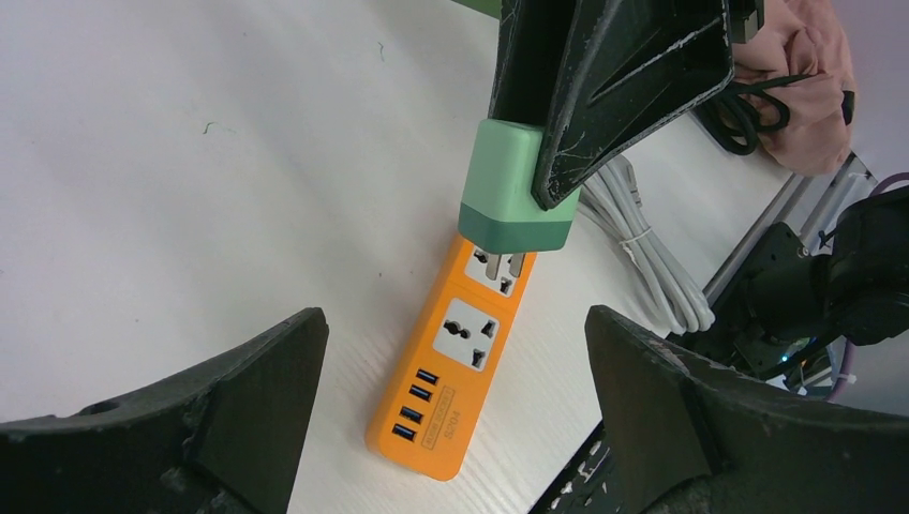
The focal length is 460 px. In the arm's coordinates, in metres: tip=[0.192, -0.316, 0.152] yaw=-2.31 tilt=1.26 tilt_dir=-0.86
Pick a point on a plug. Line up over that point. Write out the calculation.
Plug: at (506, 225)
Where the gripper would land: (371, 369)
Error right in the image ≈ 0.017 m
Error up in the image ≈ 0.033 m
Image right, in the arm's axes = (cos(yaw), sin(yaw)) = (cos(-2.31), sin(-2.31)) = (-0.674, -0.739)
Image up, in the arm's axes = (-sin(yaw), cos(yaw)) = (0.739, -0.674)
Move = error right × image right + error up × image up = 0.017 × (-0.674, -0.739) + 0.033 × (0.739, -0.674) = (0.013, -0.035) m
New position = tip + move = (0.192, -0.316) + (0.013, -0.035) = (0.205, -0.351) m
Length of the move = √(0.013² + (-0.035)²) = 0.037 m
Already lined up (within 0.02 m)? 0.037 ≥ 0.02, so no
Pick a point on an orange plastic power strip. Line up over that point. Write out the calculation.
Orange plastic power strip: at (430, 406)
Where the gripper would land: (371, 369)
Error right in the image ≈ 0.028 m
Error up in the image ≈ -0.022 m
Image right, in the arm's axes = (cos(yaw), sin(yaw)) = (cos(-2.31), sin(-2.31)) = (-0.674, -0.739)
Image up, in the arm's axes = (-sin(yaw), cos(yaw)) = (0.739, -0.674)
Move = error right × image right + error up × image up = 0.028 × (-0.674, -0.739) + (-0.022) × (0.739, -0.674) = (-0.035, -0.006) m
New position = tip + move = (0.192, -0.316) + (-0.035, -0.006) = (0.157, -0.322) m
Length of the move = √((-0.035)² + (-0.006)²) = 0.036 m
Already lined up (within 0.02 m)? 0.036 ≥ 0.02, so no
